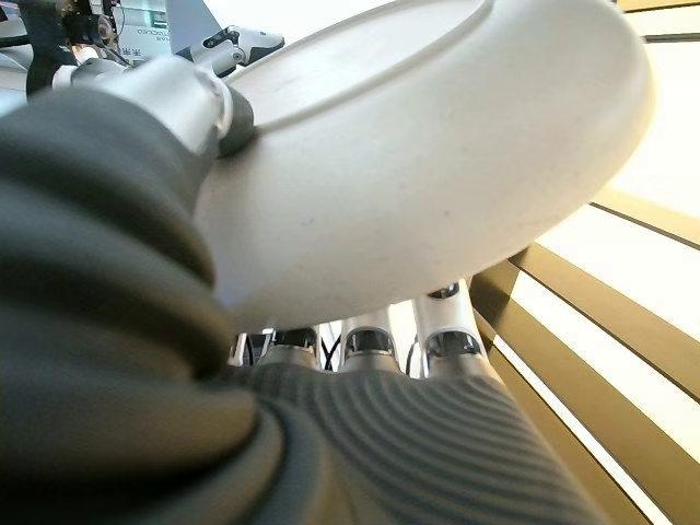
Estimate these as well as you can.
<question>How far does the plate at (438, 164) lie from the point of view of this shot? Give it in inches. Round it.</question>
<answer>3 inches</answer>
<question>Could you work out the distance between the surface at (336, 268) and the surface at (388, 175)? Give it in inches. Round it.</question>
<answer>1 inch</answer>
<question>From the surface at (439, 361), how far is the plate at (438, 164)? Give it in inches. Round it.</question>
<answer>2 inches</answer>
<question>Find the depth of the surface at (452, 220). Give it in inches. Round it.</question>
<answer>3 inches</answer>
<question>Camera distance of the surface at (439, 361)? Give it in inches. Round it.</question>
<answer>3 inches</answer>
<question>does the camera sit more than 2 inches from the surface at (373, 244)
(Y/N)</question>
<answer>Y</answer>
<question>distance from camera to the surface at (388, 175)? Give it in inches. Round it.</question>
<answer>3 inches</answer>
